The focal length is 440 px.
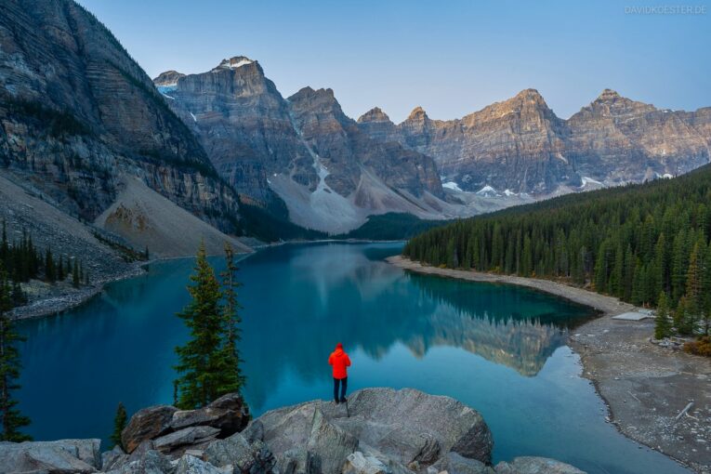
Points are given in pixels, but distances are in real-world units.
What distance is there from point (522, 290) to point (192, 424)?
225 feet

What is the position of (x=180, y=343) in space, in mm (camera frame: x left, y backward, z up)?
(16485, -41719, -10040)

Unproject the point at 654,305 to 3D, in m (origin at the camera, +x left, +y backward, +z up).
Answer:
(-36.65, -54.16, -8.37)

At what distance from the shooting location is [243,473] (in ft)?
31.6

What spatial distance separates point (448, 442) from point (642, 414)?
16.2 meters

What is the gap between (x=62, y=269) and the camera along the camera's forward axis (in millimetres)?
62719

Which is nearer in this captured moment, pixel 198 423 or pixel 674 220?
pixel 198 423

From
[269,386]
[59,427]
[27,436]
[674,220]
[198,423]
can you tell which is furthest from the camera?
[674,220]

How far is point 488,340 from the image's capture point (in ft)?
144

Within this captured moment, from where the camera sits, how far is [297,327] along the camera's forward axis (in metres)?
49.4

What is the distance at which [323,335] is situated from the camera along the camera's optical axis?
46.3m

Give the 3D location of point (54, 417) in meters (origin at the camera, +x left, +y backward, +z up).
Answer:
(17.18, -25.23, -10.32)

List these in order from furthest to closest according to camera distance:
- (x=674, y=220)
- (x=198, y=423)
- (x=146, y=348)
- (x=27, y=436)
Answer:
1. (x=674, y=220)
2. (x=146, y=348)
3. (x=27, y=436)
4. (x=198, y=423)

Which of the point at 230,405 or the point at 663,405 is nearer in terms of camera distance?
the point at 230,405

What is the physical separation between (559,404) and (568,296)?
1714 inches

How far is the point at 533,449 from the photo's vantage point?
20719 millimetres

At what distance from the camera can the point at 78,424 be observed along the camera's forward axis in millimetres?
24125

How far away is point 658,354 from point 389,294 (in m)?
43.6

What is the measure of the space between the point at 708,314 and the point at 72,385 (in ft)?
160

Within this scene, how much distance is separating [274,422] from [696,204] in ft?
280

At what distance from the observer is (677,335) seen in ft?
124

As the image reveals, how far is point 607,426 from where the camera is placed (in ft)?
75.6

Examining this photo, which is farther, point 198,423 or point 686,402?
point 686,402
